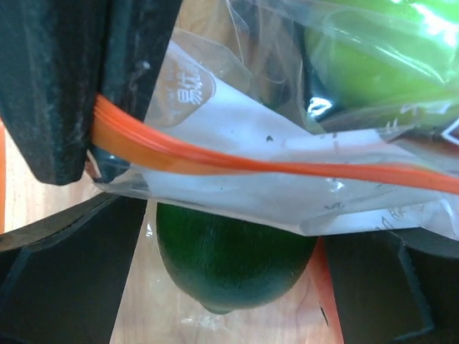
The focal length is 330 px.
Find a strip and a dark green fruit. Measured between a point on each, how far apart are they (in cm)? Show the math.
Strip: at (312, 167), depth ≈ 7.1 cm
Dark green fruit: at (231, 256), depth ≈ 10.8 cm
Offset across the image ≈ 3.8 cm
Depth offset = 10.8 - 7.1 = 3.7 cm
Straight-line distance = sqrt(offset across the image^2 + depth offset^2) = sqrt(3.8^2 + 3.7^2) = 5.3 cm
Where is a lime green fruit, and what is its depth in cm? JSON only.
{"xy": [413, 18], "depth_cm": 10.9}
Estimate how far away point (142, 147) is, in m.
0.057
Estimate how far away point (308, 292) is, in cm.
19.0
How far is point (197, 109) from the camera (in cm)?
7.4
